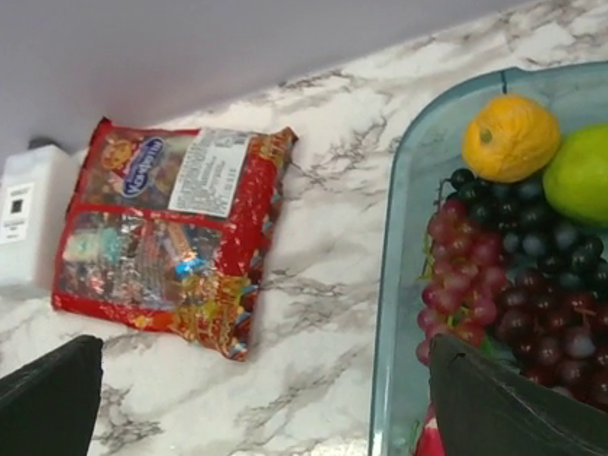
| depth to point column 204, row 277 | 498 mm |
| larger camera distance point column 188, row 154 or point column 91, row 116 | point column 91, row 116 |
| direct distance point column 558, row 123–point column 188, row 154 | 317 mm |
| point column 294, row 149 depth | 559 mm |
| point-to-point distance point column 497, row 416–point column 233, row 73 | 527 mm |
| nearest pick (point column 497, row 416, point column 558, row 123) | point column 497, row 416 |
